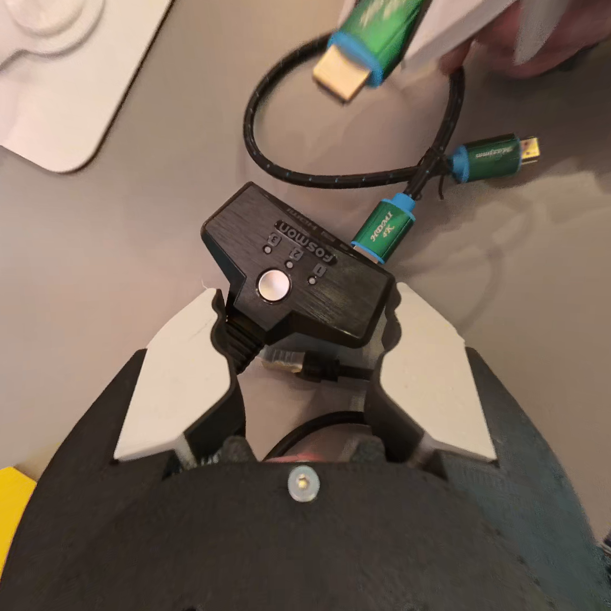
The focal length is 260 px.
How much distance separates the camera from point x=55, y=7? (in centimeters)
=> 18.5
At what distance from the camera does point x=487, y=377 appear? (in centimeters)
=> 7.5
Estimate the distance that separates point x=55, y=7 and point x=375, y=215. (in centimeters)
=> 28.0
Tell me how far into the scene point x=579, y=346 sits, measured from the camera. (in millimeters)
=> 150
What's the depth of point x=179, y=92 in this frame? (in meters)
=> 0.185
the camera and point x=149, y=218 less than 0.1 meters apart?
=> no
